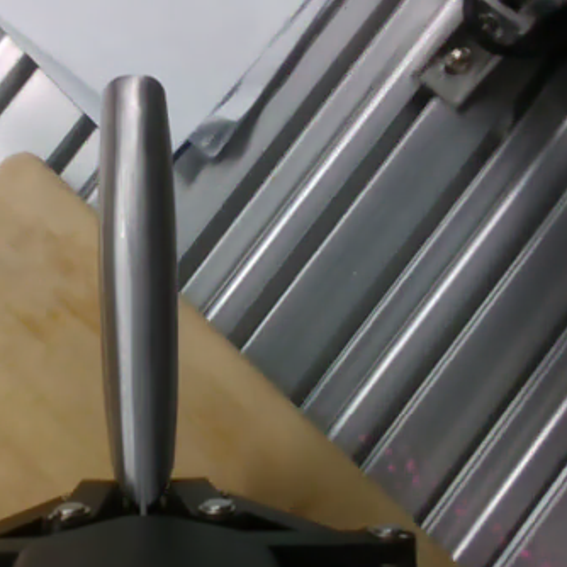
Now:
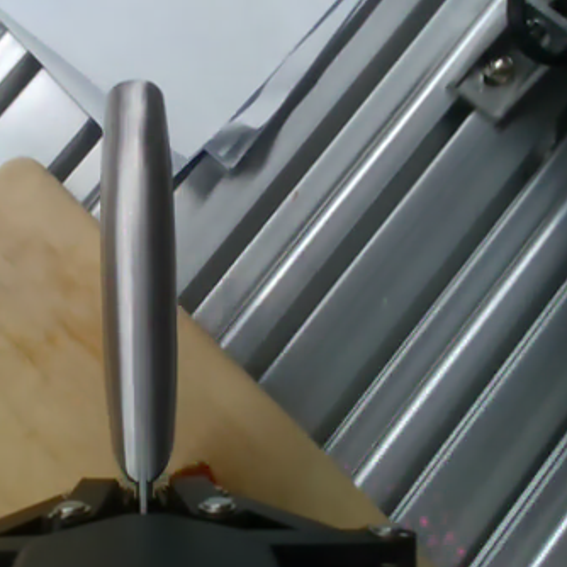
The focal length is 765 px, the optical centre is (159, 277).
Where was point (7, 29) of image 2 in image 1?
[5, 32]
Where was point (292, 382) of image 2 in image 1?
[272, 348]
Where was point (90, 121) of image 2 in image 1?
[84, 116]
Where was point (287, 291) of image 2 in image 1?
[267, 266]
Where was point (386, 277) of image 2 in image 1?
[356, 252]
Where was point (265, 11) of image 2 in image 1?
[243, 8]
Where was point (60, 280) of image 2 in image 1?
[61, 263]
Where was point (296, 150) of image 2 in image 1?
[273, 137]
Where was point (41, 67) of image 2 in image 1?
[37, 66]
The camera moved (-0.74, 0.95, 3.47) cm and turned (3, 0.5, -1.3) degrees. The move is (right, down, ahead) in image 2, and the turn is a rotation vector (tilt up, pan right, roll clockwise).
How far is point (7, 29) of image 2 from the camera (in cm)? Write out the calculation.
Same point in image 1: (5, 32)
Lens distortion: small
With the camera's turn undone = (5, 32) rotated by (-3, -0.5, 1.3) degrees = (6, 72)
Disparity in y = 72 - 29 = 43 px
Pixels from centre = 72 - 277 = -205 px
Depth = (focal length * move down - pixels from centre * move ahead) / disparity = (765 * 0.95 - (-205) * 3.47) / 43 = (726.75 - (-711.35)) / 43 = 1438.1 / 43 = 33.4 cm
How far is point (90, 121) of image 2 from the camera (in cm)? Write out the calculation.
Same point in image 1: (84, 116)
Lens distortion: small
With the camera's turn undone = (84, 116) rotated by (-3, -0.5, 1.3) degrees = (81, 156)
Disparity in y = 156 - 121 = 35 px
Pixels from centre = 156 - 277 = -121 px
Depth = (focal length * move down - pixels from centre * move ahead) / disparity = (765 * 0.95 - (-121) * 3.47) / 35 = (726.75 - (-419.87)) / 35 = 1146.62 / 35 = 32.8 cm
